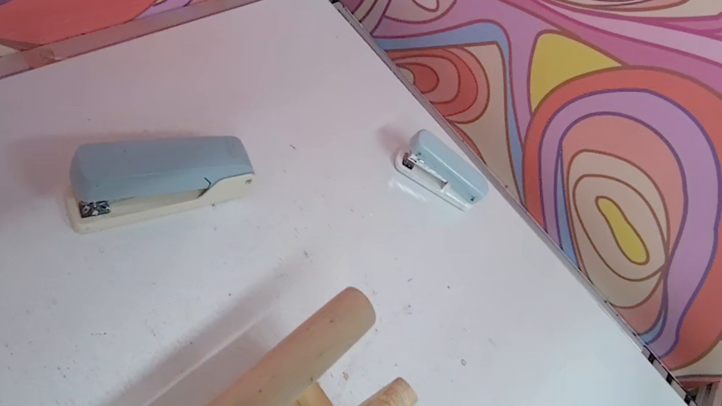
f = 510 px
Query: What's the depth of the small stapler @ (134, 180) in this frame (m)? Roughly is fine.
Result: about 0.39 m
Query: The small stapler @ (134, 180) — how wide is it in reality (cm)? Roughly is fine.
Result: about 6 cm
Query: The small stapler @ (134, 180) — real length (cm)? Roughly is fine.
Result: about 14 cm
